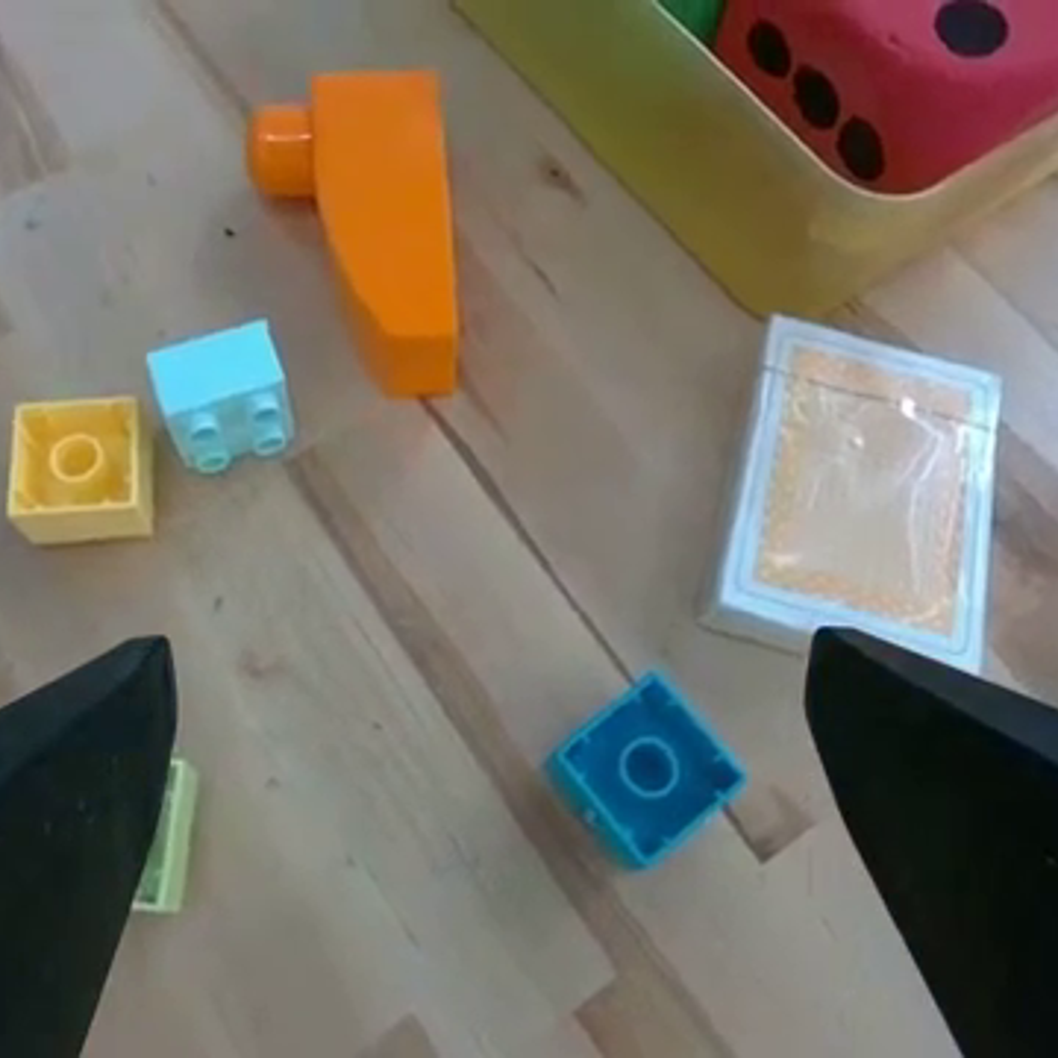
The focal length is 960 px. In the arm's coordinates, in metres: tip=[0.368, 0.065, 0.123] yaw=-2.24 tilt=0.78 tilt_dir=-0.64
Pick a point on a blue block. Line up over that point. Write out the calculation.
Blue block: at (642, 768)
Spot straight below the gripper: (484, 822)
Gap right in the image ≈ 0.036 m
Gap up in the image ≈ 0.011 m
Image right, in the arm's axes = (cos(yaw), sin(yaw)) = (cos(-2.24), sin(-2.24)) = (-0.620, -0.784)
Image up, in the arm's axes = (-sin(yaw), cos(yaw)) = (0.784, -0.620)
Move = gap right * image right + gap up * image up = 0.036 * (-0.620, -0.784) + 0.011 * (0.784, -0.620) = (-0.014, -0.035) m
Target = tip + move = (0.368, 0.065) + (-0.014, -0.035) = (0.354, 0.030) m
Distance to move = sqrt((-0.014)^2 + (-0.035)^2) = 0.038 m
Lined up to begin with (within 0.02 m)? 0.038 >= 0.02, so no
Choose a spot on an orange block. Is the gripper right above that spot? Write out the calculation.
Orange block: at (348, 151)
Spot straight below the gripper: (484, 822)
Gap right in the image ≈ -0.035 m
Gap up in the image ≈ 0.178 m
Image right, in the arm's axes = (cos(yaw), sin(yaw)) = (cos(-2.24), sin(-2.24)) = (-0.620, -0.784)
Image up, in the arm's axes = (-sin(yaw), cos(yaw)) = (0.784, -0.620)
Move = gap right * image right + gap up * image up = -0.035 * (-0.620, -0.784) + 0.178 * (0.784, -0.620) = (0.161, -0.083) m
Target = tip + move = (0.368, 0.065) + (0.161, -0.083) = (0.529, -0.018) m
Distance to move = sqrt(0.161^2 + (-0.083)^2) = 0.181 m
Lined up (within 0.02 m)? 0.181 >= 0.02, so no
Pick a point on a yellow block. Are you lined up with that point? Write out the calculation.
Yellow block: at (80, 498)
Spot straight below the gripper: (484, 822)
Gap right in the image ≈ -0.100 m
Gap up in the image ≈ 0.076 m
Image right, in the arm's axes = (cos(yaw), sin(yaw)) = (cos(-2.24), sin(-2.24)) = (-0.620, -0.784)
Image up, in the arm's axes = (-sin(yaw), cos(yaw)) = (0.784, -0.620)
Move = gap right * image right + gap up * image up = -0.100 * (-0.620, -0.784) + 0.076 * (0.784, -0.620) = (0.122, 0.031) m
Target = tip + move = (0.368, 0.065) + (0.122, 0.031) = (0.490, 0.096) m
Distance to move = sqrt(0.122^2 + 0.031^2) = 0.126 m
Lined up (within 0.02 m)? 0.126 >= 0.02, so no
